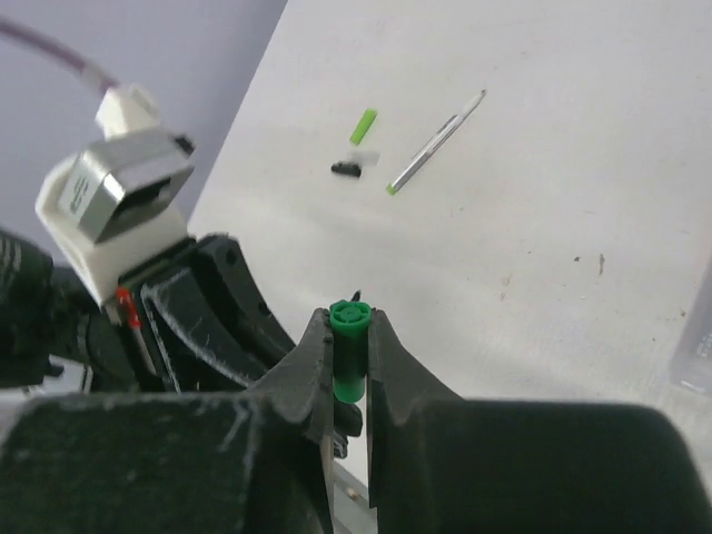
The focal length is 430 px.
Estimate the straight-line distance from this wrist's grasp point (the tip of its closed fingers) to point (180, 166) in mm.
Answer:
99

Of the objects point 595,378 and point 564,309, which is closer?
point 595,378

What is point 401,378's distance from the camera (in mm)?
88

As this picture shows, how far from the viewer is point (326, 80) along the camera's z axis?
586 mm

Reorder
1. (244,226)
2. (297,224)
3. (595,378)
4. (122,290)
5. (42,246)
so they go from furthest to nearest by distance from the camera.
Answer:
1. (42,246)
2. (244,226)
3. (297,224)
4. (595,378)
5. (122,290)

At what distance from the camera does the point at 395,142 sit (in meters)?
0.465

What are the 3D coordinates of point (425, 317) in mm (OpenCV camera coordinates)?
(59, 41, 377)

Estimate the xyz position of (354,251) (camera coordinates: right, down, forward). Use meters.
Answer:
(-0.003, -0.019, 0.455)

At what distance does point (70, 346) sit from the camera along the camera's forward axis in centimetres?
23.4

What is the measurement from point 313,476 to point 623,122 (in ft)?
1.163

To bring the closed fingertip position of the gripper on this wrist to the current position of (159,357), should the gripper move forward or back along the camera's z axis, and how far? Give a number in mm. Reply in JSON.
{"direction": "forward", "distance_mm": 50}

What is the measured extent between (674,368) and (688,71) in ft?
0.683

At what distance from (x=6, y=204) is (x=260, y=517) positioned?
76.3 centimetres

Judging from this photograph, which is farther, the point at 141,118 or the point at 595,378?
the point at 595,378

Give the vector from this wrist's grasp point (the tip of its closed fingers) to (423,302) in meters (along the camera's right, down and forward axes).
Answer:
(0.059, 0.011, 0.234)

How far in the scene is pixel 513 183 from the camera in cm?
36.2

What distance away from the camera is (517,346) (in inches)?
12.57

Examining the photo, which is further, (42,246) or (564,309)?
(42,246)

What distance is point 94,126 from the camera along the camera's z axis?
661 mm

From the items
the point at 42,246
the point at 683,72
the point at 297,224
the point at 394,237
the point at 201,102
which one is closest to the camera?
the point at 683,72

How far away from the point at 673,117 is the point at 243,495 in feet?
1.215

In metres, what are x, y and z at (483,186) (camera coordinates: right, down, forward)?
(0.110, -0.073, 0.380)

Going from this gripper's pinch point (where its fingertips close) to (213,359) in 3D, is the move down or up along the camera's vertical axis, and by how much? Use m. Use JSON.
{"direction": "down", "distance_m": 0.023}

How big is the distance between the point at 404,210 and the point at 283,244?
17.7cm

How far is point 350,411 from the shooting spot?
0.737ft

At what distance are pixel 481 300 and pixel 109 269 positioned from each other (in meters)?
0.264

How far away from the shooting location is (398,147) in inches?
18.10
